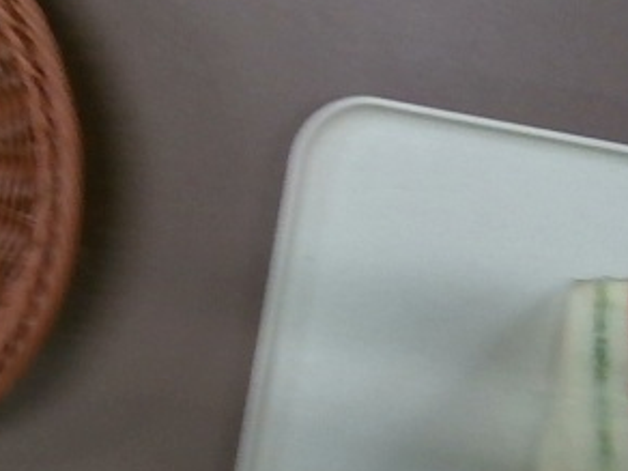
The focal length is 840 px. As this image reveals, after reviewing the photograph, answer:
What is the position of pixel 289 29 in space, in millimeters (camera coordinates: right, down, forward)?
(-11, -95, 391)

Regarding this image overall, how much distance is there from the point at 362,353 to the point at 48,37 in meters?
0.201

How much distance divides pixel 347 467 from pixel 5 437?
0.187 metres

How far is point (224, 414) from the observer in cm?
42.3

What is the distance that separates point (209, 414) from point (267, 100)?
161 mm

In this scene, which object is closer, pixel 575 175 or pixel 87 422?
pixel 575 175

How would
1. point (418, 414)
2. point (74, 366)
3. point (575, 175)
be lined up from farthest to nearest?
1. point (74, 366)
2. point (418, 414)
3. point (575, 175)

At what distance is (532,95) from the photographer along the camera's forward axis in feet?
1.232

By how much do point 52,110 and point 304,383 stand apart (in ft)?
0.570

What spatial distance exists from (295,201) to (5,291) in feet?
0.501

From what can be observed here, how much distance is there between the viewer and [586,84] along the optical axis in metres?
0.371

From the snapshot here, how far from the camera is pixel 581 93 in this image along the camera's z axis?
37.2 centimetres

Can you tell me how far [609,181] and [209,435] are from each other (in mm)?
231

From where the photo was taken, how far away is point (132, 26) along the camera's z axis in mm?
403

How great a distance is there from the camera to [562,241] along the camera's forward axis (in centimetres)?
38.1

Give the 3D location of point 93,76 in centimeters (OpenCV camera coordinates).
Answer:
(-10.7, -7.7, 40.9)

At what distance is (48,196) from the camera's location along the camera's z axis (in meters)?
0.361

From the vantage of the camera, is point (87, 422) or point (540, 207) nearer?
point (540, 207)

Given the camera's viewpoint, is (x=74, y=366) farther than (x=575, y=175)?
Yes

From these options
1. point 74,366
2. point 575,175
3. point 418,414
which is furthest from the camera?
point 74,366

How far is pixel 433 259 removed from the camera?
0.392 meters

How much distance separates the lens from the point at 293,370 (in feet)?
1.350

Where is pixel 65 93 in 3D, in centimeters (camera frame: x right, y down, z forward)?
(-10.4, -5.9, 35.5)
